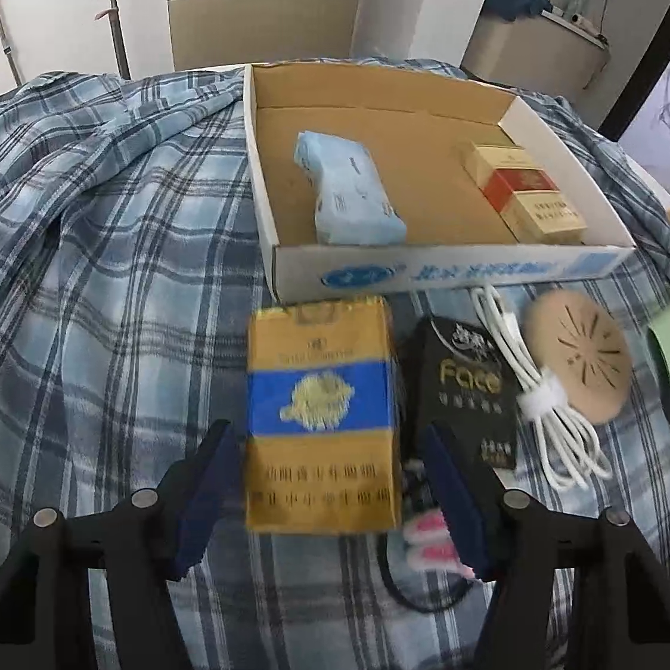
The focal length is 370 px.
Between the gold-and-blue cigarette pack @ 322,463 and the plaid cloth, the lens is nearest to the gold-and-blue cigarette pack.
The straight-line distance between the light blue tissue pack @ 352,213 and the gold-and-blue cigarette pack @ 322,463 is 10 centimetres.
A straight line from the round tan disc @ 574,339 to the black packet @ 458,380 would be 9 centimetres long.
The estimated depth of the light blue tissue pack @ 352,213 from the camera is 15 centimetres.
